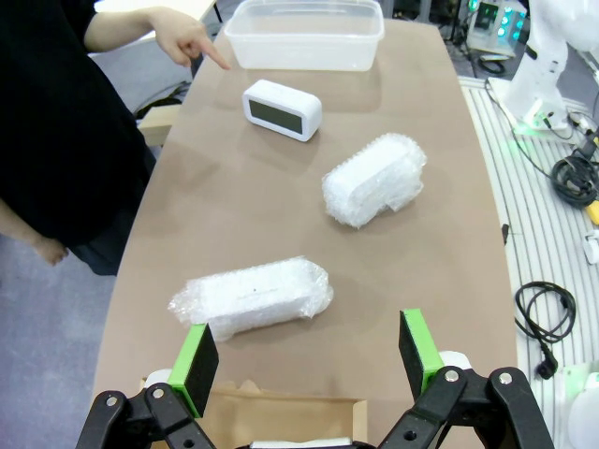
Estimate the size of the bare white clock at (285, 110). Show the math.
Actual size ≈ 14.4 cm
Opposite edges: (242, 95), (320, 123)
Size in pixels = √((320 − 242)² + (123 − 95)²) = 83 px
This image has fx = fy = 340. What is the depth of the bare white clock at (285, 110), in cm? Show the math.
Depth = focal length × actual size / size in pixels = 340 × 14.4 / 83 = 59.0 cm
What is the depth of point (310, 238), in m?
0.493
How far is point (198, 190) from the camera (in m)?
0.544
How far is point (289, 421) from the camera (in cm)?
37.2
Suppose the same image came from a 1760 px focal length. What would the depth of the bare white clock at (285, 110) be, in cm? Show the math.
Depth = focal length × actual size / size in pixels = 1760 × 14.4 / 83 = 305.3 cm
